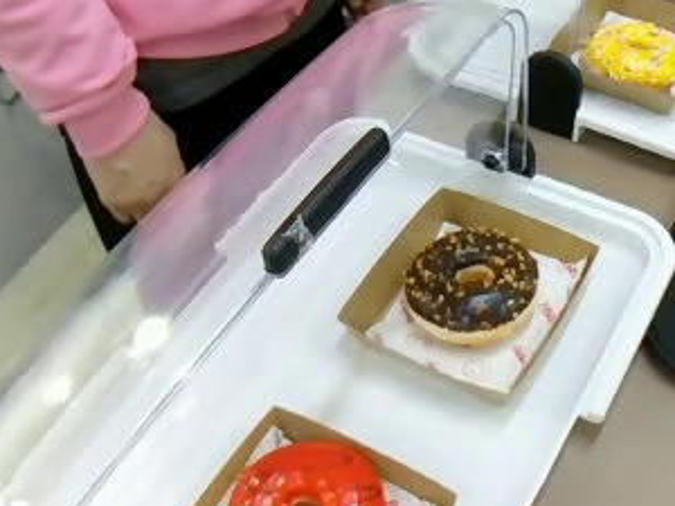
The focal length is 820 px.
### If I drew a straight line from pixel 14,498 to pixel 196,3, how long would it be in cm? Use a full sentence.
The actual distance between pixel 14,498 and pixel 196,3 is close to 46.8 cm.

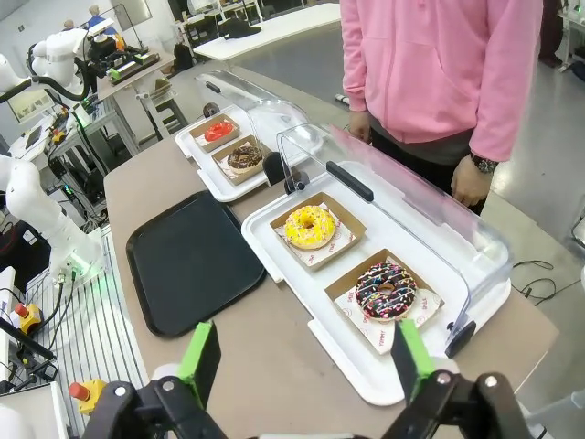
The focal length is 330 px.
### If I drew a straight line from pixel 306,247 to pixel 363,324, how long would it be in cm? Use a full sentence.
The actual distance between pixel 306,247 and pixel 363,324 is close to 17.6 cm.

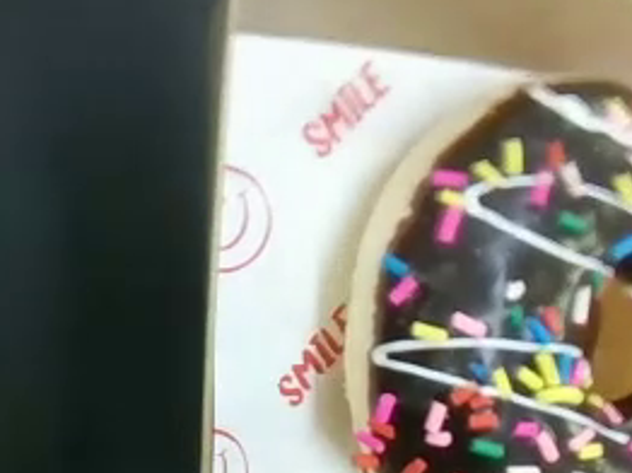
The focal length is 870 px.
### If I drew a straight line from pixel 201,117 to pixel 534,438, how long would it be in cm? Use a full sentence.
The actual distance between pixel 201,117 and pixel 534,438 is close to 16.7 cm.

